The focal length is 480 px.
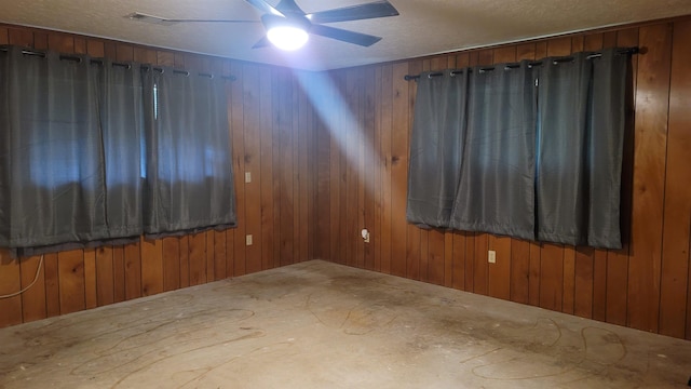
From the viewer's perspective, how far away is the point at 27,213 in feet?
11.8

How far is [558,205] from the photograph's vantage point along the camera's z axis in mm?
3830

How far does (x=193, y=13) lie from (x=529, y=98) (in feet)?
8.83

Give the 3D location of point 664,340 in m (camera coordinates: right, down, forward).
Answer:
(2.25, 1.03, 3.37)

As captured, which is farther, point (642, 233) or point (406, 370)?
point (642, 233)

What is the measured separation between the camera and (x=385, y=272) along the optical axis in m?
5.22

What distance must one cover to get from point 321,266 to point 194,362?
8.71 ft

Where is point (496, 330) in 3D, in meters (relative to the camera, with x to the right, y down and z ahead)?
(1.12, 1.01, 3.56)

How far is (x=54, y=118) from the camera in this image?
3.71 meters

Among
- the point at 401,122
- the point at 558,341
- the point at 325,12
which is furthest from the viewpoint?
the point at 401,122

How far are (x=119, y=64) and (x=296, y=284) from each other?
255 cm

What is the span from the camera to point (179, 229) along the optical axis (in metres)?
4.50

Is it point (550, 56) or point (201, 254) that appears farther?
point (201, 254)

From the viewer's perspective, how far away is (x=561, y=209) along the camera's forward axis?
3.81 m

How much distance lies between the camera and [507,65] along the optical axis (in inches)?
161

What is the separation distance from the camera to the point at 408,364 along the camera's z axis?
297cm

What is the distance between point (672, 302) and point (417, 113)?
2.61m

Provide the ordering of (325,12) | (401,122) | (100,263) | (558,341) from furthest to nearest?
(401,122)
(100,263)
(558,341)
(325,12)

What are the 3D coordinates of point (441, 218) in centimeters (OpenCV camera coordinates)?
(92, 23, 459)

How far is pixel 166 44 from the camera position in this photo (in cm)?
420

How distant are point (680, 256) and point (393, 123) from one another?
2.76m

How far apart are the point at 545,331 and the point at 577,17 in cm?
225
